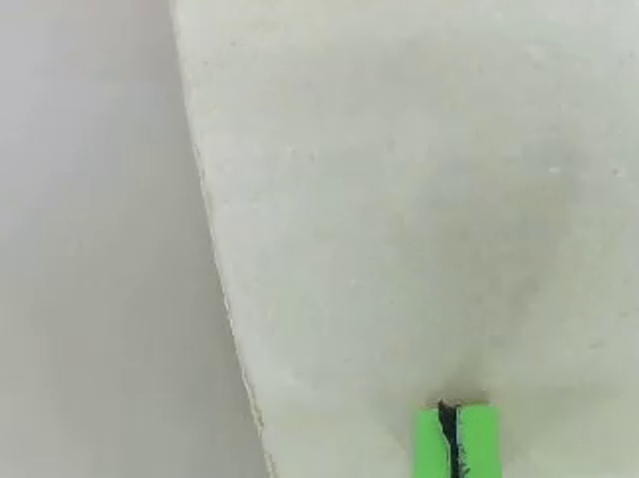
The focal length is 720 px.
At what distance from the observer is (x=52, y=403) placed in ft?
1.105

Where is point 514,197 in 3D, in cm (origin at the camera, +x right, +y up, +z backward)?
(3.8, 0.8, -13.6)

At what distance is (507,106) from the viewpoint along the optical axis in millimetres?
131

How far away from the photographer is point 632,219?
13.2 cm

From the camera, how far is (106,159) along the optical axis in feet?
0.929

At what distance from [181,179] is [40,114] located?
0.234 feet

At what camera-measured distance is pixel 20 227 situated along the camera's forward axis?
0.307m

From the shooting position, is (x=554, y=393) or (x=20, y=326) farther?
(x=20, y=326)

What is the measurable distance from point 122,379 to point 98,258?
5.8cm

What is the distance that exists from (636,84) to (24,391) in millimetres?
319

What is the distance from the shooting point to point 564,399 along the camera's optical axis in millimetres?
145

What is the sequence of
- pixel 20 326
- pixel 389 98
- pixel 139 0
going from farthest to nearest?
pixel 20 326, pixel 139 0, pixel 389 98

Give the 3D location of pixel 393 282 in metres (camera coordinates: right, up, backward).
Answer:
(0.015, -0.009, -0.146)

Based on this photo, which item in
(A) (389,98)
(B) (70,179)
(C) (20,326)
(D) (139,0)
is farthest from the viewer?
(C) (20,326)

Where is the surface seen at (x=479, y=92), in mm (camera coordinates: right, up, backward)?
(30, 28, -131)

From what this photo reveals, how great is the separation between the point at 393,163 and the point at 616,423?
75 mm

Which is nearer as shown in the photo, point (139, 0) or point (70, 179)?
point (139, 0)

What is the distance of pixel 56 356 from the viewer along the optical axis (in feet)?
1.066

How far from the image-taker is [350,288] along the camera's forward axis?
5.83 inches

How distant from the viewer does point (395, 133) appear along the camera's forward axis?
5.39 inches

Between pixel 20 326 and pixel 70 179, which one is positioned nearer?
pixel 70 179

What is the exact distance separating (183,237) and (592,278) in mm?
183

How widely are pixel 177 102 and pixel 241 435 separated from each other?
5.72 inches
